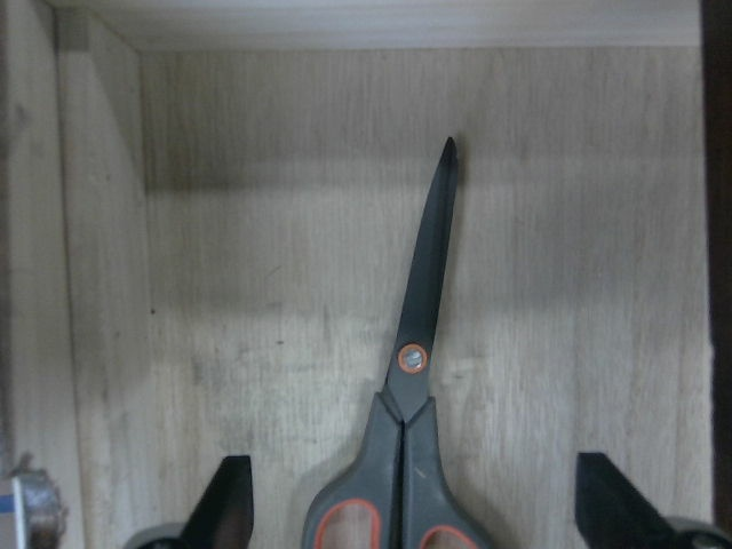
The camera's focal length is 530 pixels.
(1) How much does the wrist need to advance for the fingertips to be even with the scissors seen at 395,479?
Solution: 3.3 cm
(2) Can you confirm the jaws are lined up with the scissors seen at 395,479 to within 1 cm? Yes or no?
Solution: no
